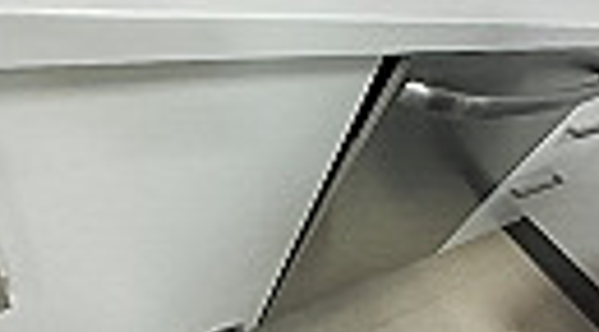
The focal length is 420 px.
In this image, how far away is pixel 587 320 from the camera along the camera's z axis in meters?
1.409

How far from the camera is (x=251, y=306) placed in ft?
2.900

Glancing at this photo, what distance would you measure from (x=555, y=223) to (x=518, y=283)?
245 millimetres

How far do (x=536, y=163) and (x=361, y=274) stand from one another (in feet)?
1.816

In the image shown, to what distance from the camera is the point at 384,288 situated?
1.279m

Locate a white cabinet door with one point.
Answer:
(131, 191)

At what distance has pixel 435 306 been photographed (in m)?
1.283

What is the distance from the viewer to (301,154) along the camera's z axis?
1.820 ft

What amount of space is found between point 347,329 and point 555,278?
85.1cm

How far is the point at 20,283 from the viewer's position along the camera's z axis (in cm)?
47.3

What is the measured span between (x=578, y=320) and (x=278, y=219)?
1283mm

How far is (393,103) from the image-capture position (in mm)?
529

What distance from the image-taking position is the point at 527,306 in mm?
1381

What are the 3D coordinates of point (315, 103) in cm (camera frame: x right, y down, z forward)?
(1.9, -7.3, 49.2)

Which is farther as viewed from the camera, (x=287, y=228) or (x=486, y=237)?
(x=486, y=237)

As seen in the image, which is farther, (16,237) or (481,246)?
(481,246)

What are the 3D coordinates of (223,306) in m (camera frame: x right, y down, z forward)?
(-0.150, 0.277, 0.823)

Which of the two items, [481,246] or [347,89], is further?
[481,246]
